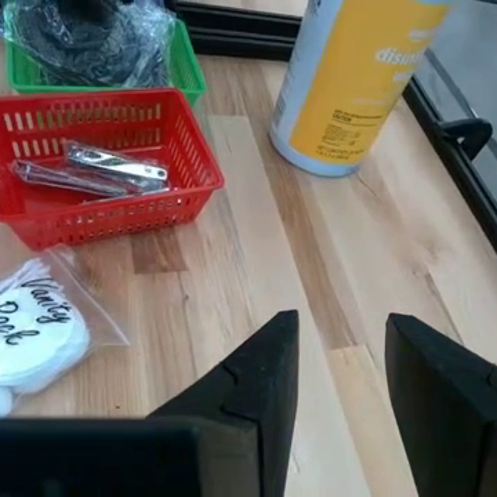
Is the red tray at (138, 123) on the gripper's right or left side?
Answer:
left
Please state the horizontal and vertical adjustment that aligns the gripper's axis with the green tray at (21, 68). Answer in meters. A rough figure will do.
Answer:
left: 0.24m; up: 0.07m
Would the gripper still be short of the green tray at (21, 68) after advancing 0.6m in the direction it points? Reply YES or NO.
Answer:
NO
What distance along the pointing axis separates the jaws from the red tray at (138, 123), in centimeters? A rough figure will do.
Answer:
~31cm
